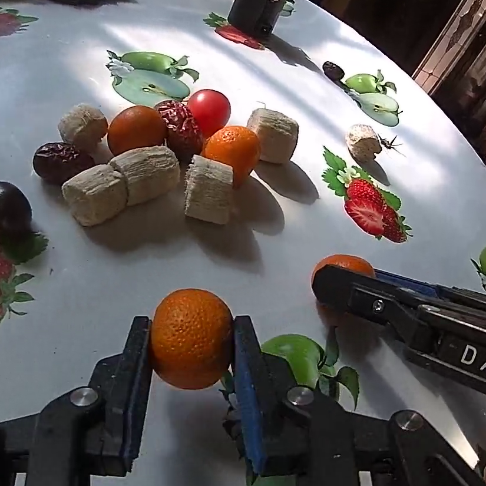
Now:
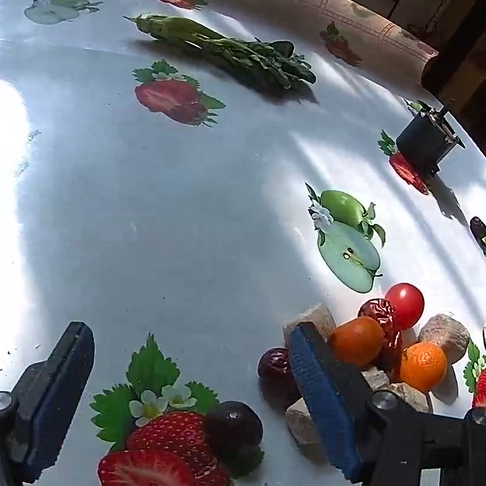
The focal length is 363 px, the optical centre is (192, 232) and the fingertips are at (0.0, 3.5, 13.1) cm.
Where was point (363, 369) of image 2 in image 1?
[140, 148]
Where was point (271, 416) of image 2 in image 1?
[57, 210]
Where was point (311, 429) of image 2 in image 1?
[78, 199]
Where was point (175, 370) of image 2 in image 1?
out of view
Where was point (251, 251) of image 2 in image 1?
[43, 97]
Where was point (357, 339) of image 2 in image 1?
[131, 123]
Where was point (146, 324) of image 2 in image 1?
out of view
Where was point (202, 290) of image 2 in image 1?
out of view
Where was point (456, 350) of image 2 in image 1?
[278, 133]
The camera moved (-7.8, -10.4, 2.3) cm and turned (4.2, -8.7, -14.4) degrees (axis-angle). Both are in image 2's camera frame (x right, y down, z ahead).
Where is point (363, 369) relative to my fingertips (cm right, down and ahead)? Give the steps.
Match in image 1: (140, 148)
Lens distortion: too large to triangulate
Depth ≈ 16.6 cm
Right of the camera ≈ 9.0 cm
Down from the camera ≈ 7.2 cm
From the fingertips = (right, down, depth) − fingertips = (9.0, 7.2, 16.6) − (0.0, 3.5, 13.1) = (9.0, 3.7, 3.5) cm
Would closing now pinch that exact spot? no
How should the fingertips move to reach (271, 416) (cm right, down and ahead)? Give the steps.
Match in image 1: (57, 210)
Lens distortion: too large to triangulate
Depth ≈ 16.0 cm
Right of the camera ≈ 3.9 cm
Down from the camera ≈ 9.1 cm
From the fingertips = (right, down, depth) − fingertips = (3.9, 9.1, 16.0) − (0.0, 3.5, 13.1) = (3.9, 5.6, 2.9) cm
Would closing now pinch that exact spot? no
